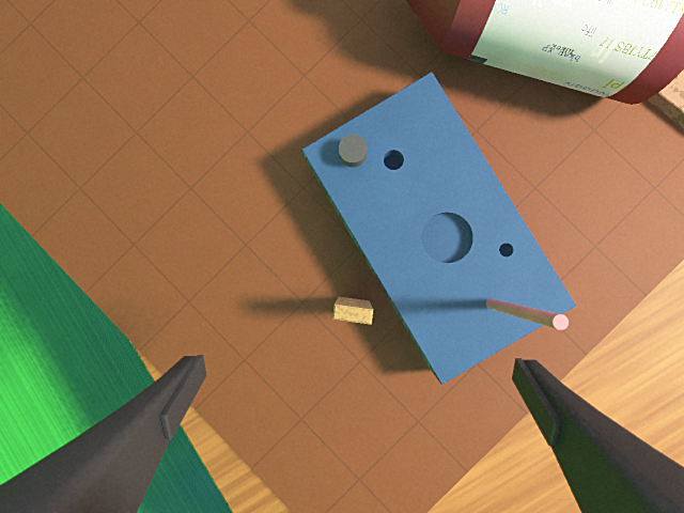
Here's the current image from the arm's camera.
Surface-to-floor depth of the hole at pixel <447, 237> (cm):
0.6
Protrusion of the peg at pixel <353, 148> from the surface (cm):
0.9
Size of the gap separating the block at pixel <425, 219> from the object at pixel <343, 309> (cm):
1.0
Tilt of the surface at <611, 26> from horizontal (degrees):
43
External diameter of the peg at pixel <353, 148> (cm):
1.5
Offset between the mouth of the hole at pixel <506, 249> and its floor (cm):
0.6
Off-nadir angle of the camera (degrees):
2
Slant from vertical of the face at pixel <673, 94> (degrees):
89
